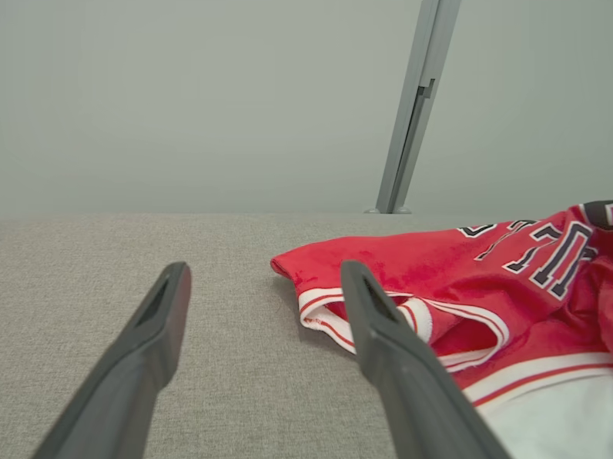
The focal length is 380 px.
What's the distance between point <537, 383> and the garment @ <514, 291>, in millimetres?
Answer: 62 mm
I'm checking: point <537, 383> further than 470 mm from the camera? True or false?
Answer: False
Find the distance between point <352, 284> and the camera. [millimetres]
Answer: 98 mm
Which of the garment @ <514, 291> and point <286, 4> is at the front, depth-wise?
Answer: The garment @ <514, 291>
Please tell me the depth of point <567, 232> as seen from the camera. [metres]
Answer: 0.281 m
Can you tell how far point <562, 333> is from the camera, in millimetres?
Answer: 270 mm
